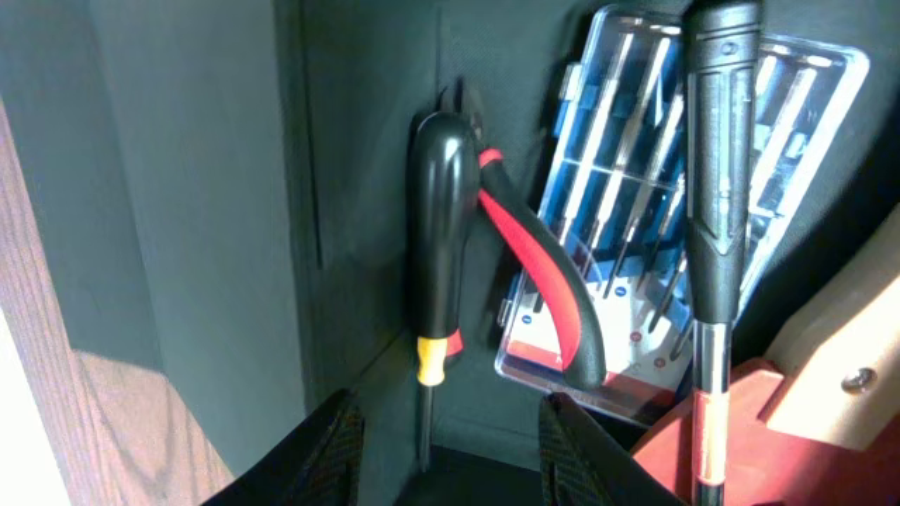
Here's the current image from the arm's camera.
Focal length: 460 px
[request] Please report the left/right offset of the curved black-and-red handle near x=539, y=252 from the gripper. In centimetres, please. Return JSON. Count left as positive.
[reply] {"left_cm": -2.7}
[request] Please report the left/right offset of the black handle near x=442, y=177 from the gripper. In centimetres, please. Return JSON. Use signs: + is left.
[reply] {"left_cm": 0.3}
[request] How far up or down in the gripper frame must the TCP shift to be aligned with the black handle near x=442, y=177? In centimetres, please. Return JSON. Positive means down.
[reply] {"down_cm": -3.1}
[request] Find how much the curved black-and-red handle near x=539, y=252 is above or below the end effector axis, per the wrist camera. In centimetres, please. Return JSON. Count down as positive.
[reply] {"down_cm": -1.2}
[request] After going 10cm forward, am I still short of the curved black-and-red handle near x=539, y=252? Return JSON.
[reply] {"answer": false}
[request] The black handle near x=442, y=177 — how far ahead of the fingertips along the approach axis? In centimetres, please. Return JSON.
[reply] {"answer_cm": 6.8}
